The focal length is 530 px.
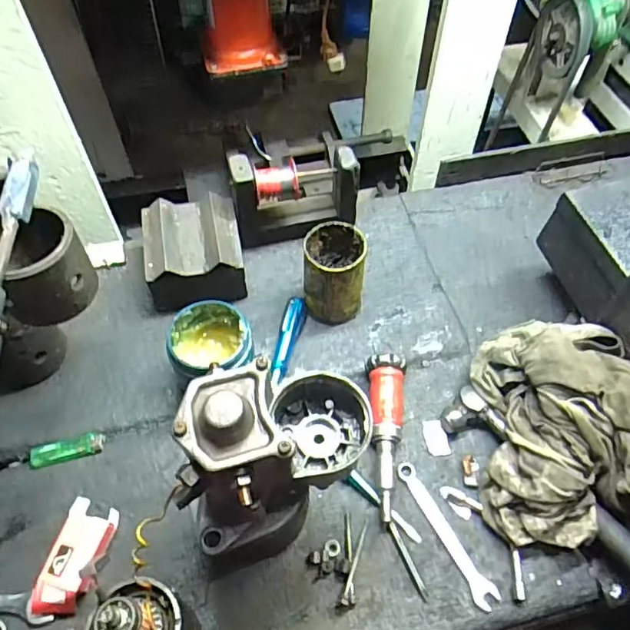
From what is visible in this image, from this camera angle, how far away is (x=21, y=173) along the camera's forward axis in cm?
48.7

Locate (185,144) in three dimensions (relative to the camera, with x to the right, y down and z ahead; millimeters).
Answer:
(-566, -744, 2309)

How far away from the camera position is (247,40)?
81.5 cm

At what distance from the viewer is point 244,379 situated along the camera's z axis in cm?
35.8

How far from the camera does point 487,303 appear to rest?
733 millimetres

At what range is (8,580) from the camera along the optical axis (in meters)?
0.542

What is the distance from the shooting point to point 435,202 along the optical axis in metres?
0.833

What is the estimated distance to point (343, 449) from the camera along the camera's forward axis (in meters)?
0.435

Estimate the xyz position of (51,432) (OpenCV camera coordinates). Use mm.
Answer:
(-312, 138, 625)

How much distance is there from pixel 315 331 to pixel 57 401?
329mm

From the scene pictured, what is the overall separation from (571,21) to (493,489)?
0.788 m

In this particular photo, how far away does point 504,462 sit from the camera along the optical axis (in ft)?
1.835

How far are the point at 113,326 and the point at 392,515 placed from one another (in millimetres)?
422

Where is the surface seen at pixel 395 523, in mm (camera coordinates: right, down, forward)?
(85, 221, 561)

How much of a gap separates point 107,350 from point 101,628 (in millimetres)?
366

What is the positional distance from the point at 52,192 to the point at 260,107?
1972 mm

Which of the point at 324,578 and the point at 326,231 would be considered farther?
the point at 326,231

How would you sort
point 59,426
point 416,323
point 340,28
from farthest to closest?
point 340,28 > point 416,323 > point 59,426

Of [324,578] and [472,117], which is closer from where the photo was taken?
[324,578]

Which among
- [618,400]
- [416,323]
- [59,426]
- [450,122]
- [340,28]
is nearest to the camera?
[618,400]

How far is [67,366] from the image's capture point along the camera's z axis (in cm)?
66.4

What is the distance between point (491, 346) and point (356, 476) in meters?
0.221

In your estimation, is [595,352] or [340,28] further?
[340,28]
